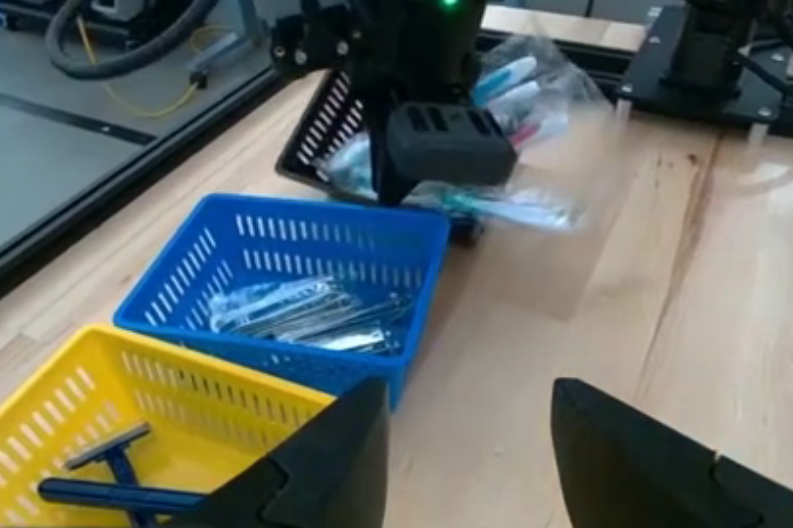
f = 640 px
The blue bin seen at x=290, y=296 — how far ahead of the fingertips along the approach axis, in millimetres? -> 255 mm
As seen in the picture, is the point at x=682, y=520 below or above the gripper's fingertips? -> Below
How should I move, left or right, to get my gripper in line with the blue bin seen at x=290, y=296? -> Left
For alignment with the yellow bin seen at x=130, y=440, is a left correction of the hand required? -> Yes
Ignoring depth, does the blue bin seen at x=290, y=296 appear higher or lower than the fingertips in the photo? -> Higher
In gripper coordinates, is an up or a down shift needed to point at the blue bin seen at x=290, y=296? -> Down
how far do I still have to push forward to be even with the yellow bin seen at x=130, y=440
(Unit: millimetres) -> 171 mm
